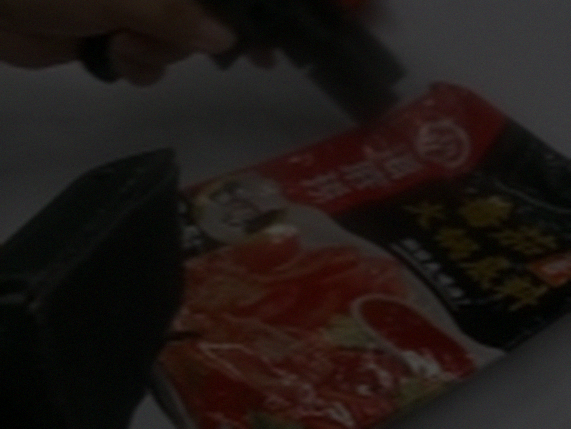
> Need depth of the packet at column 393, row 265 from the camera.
0.290 metres
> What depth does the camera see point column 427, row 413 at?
0.266 metres
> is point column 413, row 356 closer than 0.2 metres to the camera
no
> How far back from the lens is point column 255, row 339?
0.270 metres
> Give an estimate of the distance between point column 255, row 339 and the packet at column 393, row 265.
0.062 metres
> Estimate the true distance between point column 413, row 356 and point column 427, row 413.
0.027 metres
